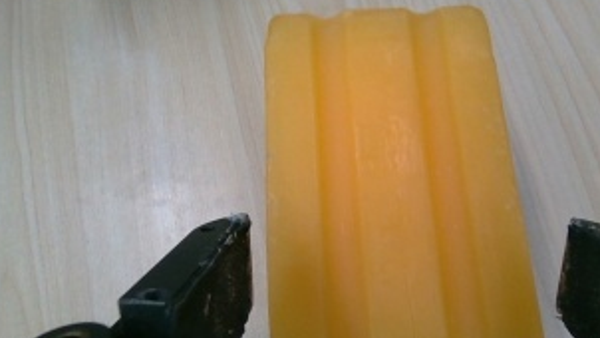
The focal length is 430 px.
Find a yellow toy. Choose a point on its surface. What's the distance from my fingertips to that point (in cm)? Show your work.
Where the fingertips would meet: at (397, 233), depth ≈ 11.2 cm
Yellow toy: at (400, 183), depth ≈ 12.1 cm
Forward = object depth - fingertip depth = 12.1 - 11.2 = 0.9 cm
Right of the fingertips ≈ 0.2 cm
Down from the fingertips ≈ -1.3 cm
Straight-line distance = √(forward² + right² + down²) = √(0.9² + 0.2² + (-1.3)²) = 1.6 cm
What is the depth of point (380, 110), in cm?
12.6
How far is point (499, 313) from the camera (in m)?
0.11
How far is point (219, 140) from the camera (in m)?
0.22
